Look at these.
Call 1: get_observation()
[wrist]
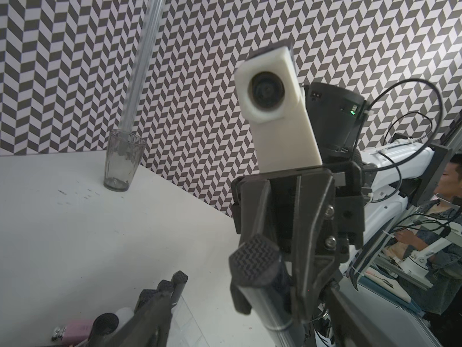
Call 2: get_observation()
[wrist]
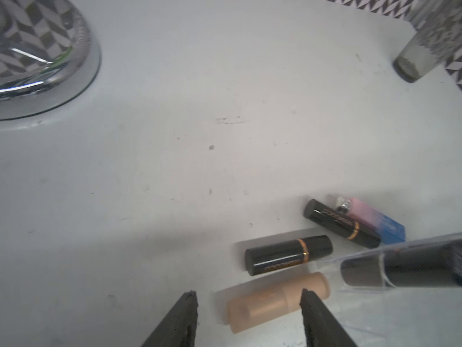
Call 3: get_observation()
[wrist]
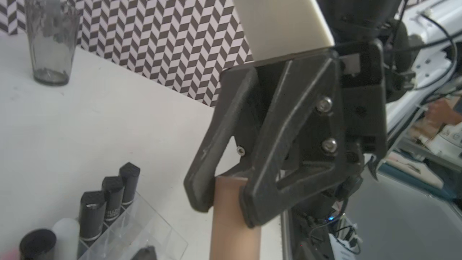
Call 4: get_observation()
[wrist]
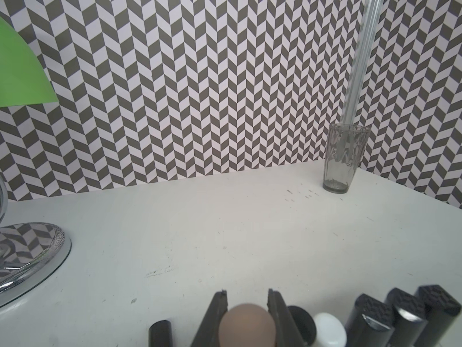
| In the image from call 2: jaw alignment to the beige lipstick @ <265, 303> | 1.8 centimeters right, 5.2 centimeters down |
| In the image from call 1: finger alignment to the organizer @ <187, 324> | 9.0 centimeters left, 24.5 centimeters down |
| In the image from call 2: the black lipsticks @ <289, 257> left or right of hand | right |
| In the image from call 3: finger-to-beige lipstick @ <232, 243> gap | 0.7 centimeters |
